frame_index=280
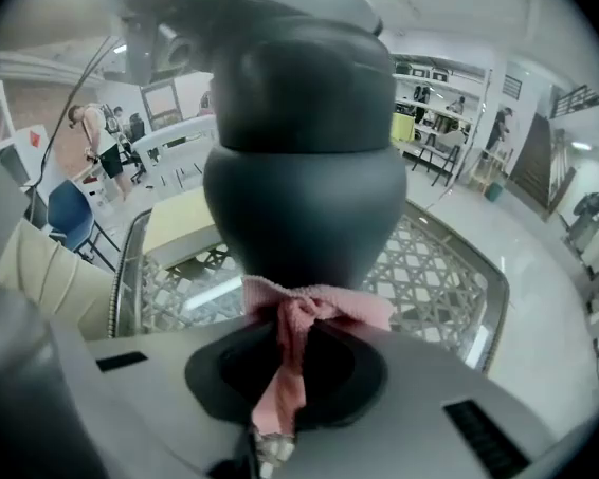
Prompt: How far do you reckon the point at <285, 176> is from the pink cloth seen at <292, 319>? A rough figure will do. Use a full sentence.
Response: As the crow flies, the point at <285, 176> to the pink cloth seen at <292, 319> is 8 cm.

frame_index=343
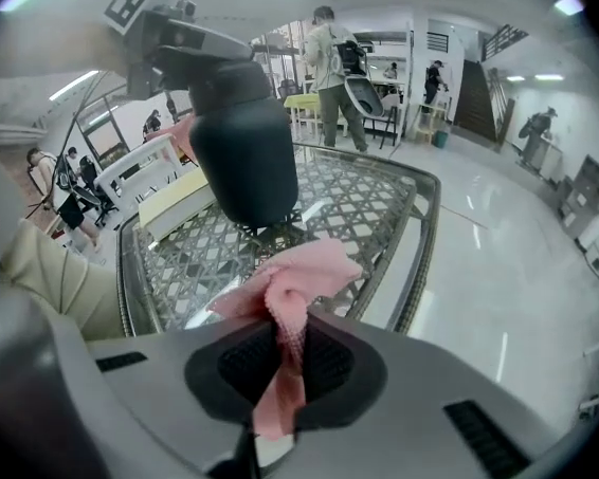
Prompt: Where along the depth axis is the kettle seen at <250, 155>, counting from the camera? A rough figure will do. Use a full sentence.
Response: The image puts the kettle seen at <250, 155> at a depth of 16 cm.

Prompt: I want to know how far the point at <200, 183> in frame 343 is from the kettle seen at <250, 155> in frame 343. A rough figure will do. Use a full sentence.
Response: Between the point at <200, 183> in frame 343 and the kettle seen at <250, 155> in frame 343, the distance is 21 cm.

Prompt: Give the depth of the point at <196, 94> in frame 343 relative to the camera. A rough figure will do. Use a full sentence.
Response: The distance from the camera to the point at <196, 94> in frame 343 is 11 cm.

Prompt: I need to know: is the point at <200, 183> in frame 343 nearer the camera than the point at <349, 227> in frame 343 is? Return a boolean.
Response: False

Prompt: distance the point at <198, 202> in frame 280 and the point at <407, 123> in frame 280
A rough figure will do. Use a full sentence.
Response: The point at <198, 202> in frame 280 and the point at <407, 123> in frame 280 are 274 cm apart.

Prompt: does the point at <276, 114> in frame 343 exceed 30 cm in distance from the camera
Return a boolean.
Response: False

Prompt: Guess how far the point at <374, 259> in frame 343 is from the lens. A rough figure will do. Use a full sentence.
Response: Looking through the camera, the point at <374, 259> in frame 343 is about 21 cm away.

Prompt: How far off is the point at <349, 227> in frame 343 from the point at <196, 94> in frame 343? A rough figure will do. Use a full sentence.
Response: Measured in 3D, the distance from the point at <196, 94> in frame 343 to the point at <349, 227> in frame 343 is 27 cm.

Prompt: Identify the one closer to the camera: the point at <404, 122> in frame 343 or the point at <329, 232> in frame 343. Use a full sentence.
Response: Between the point at <404, 122> in frame 343 and the point at <329, 232> in frame 343, the one more in the foreground is the point at <329, 232> in frame 343.

